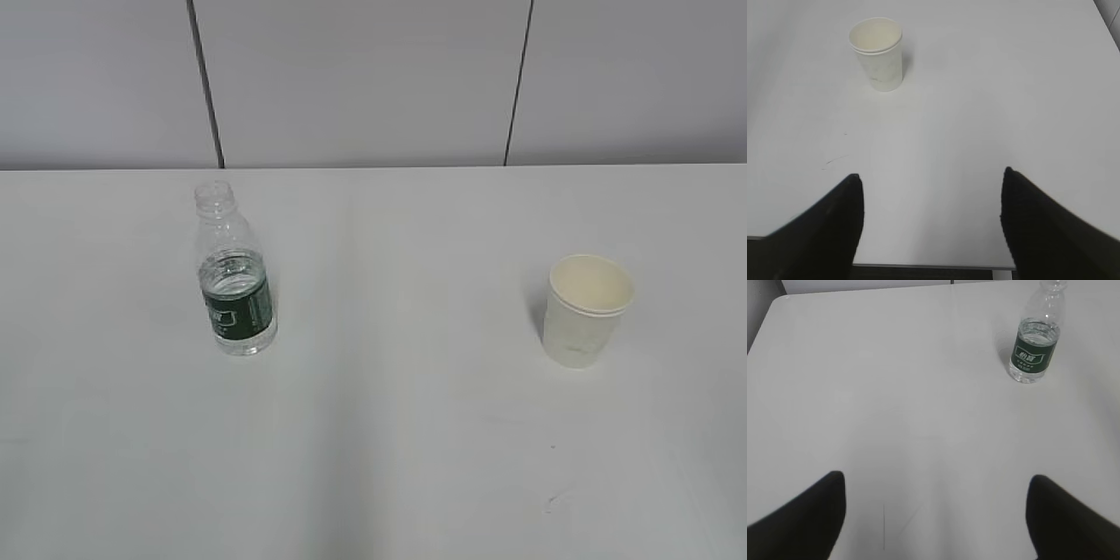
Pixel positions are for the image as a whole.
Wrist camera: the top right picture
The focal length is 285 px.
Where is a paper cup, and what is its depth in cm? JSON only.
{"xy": [877, 53], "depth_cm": 37.3}
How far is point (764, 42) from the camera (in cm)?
49.7
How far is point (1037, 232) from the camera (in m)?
0.086
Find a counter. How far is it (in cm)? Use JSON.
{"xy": [980, 117], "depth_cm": 40.2}
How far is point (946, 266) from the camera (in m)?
0.301
